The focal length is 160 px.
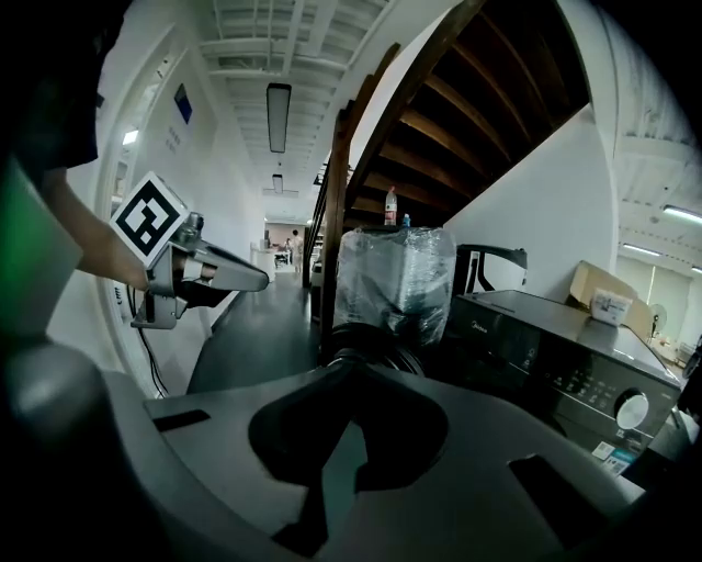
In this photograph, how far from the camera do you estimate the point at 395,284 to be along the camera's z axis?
77.2 centimetres

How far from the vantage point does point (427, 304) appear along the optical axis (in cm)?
78.7

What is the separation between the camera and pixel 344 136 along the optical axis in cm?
126.2

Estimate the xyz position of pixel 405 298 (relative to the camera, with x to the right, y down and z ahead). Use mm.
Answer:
(245, 74, 765)

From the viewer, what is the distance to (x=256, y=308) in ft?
7.443

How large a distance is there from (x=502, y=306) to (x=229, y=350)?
1874mm

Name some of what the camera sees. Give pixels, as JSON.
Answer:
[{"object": "door", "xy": [372, 341]}]

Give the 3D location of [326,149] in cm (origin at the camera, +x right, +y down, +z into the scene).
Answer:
(-44.1, -215.3, 225.8)

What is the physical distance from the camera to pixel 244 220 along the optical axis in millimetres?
2650

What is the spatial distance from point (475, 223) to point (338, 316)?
1.685 m

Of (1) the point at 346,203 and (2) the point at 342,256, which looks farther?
(1) the point at 346,203

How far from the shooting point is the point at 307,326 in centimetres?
198.9

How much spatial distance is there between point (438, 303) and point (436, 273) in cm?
17.0

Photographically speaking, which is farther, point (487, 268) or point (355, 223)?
point (355, 223)

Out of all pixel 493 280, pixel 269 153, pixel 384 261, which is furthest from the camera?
pixel 269 153

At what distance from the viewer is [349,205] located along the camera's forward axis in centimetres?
145.1

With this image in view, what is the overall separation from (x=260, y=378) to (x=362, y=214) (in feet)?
5.629

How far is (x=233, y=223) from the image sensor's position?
2.100 m
